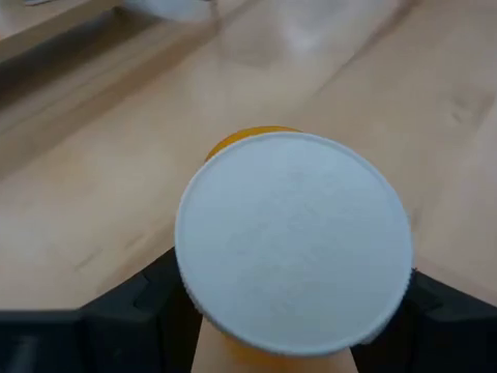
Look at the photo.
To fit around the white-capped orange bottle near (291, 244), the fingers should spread 0.043 m.
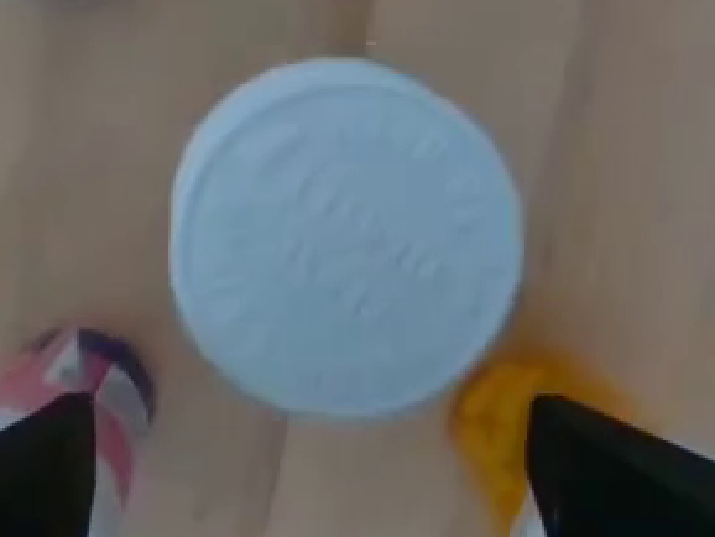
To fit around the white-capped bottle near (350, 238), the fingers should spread 0.047 m.
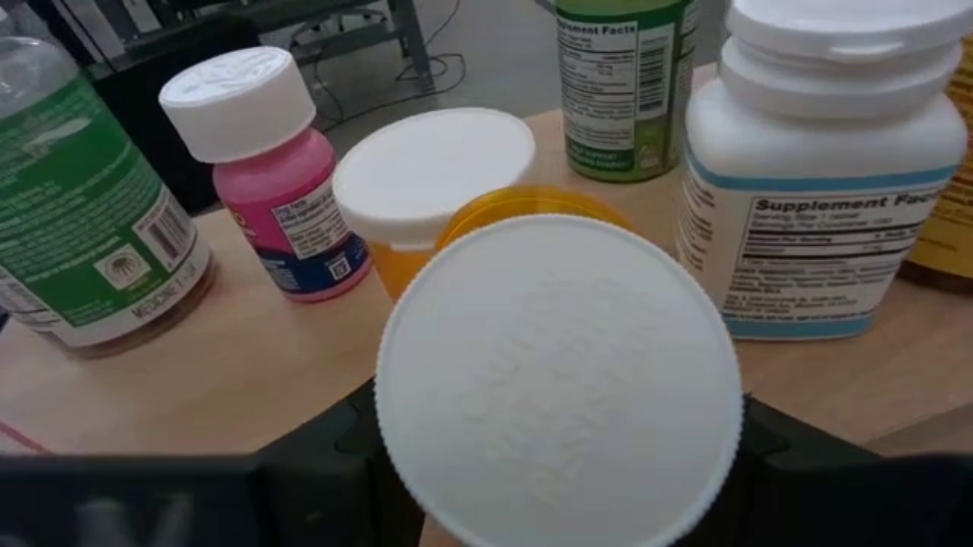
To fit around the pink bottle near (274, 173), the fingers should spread 0.036 m.
